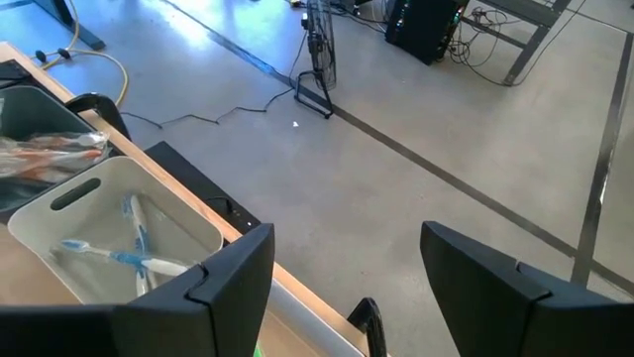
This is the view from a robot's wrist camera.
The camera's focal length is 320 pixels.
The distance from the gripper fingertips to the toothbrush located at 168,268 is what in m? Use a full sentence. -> Measured at the fingertips, my distance to the toothbrush located at 168,268 is 0.319 metres.
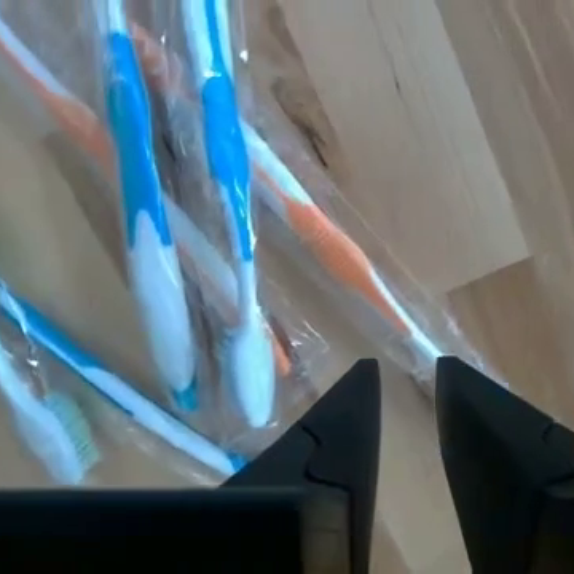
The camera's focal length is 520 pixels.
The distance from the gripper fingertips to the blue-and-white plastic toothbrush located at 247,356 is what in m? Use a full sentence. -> Measured at the fingertips, my distance to the blue-and-white plastic toothbrush located at 247,356 is 0.075 metres.
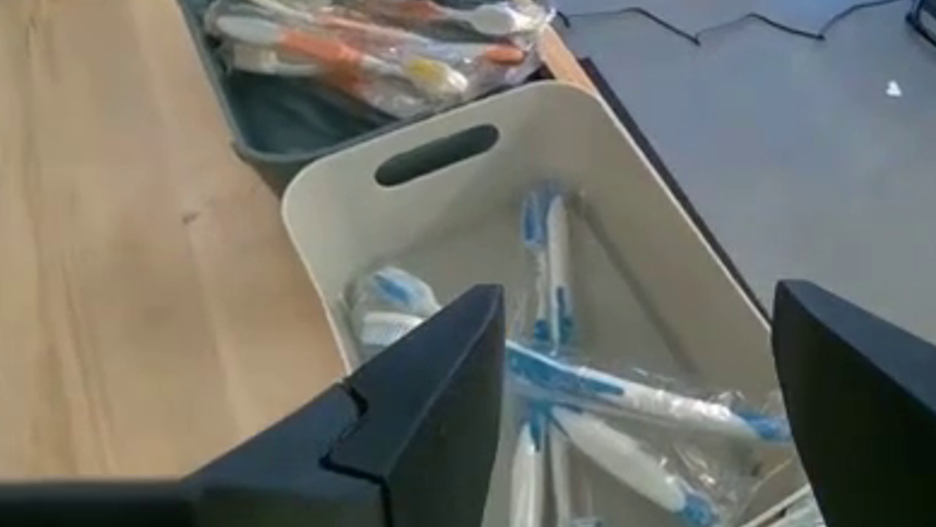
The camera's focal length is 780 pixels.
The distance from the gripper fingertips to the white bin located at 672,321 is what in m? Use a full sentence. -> Measured at the fingertips, my distance to the white bin located at 672,321 is 0.231 metres.
